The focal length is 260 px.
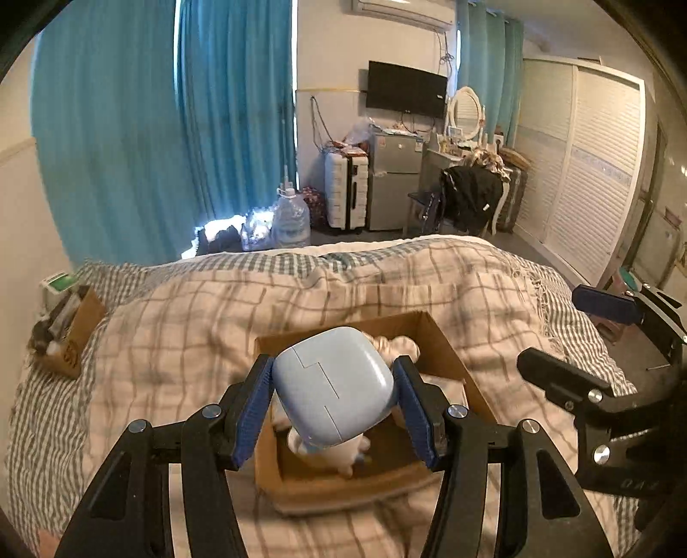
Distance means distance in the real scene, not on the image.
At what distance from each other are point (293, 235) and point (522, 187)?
226.3cm

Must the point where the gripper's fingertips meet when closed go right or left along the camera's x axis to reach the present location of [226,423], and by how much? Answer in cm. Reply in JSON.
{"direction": "left", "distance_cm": 3.3}

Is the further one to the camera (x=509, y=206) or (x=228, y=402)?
(x=509, y=206)

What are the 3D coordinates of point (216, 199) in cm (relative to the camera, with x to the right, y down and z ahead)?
(-106.0, -85.2, 211.0)

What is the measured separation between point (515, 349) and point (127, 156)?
66.06 inches

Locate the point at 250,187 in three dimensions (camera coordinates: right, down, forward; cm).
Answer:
(-73.5, -93.9, 212.6)

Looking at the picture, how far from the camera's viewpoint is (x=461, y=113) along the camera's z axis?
1.789 m

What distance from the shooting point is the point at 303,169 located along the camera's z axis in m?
2.100

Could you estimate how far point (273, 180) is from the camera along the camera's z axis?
213.2cm

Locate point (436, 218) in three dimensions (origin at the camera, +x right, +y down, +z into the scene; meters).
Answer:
(0.570, -0.414, 1.339)

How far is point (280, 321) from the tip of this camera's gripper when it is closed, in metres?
0.254

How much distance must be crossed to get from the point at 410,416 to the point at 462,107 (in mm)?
2668

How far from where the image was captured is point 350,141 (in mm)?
1883

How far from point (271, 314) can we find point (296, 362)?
0.276 meters

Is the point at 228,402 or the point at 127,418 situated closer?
the point at 228,402

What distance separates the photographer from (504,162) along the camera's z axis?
1986mm

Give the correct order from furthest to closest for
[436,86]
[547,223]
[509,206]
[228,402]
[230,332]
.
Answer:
1. [509,206]
2. [547,223]
3. [436,86]
4. [230,332]
5. [228,402]

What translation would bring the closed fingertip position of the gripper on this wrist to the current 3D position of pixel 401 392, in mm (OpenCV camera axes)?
(28, 5, -31)

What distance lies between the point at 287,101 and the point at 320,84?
30.5 cm

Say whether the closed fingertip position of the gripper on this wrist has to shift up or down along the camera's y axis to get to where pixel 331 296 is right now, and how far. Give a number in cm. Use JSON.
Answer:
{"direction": "up", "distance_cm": 3.1}

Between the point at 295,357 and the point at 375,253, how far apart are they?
0.446m

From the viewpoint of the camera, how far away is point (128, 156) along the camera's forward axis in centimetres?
92.2

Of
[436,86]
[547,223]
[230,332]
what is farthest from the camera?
[547,223]

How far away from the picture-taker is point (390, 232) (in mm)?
2121

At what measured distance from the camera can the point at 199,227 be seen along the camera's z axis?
2058 mm

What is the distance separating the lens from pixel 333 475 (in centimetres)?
24.9
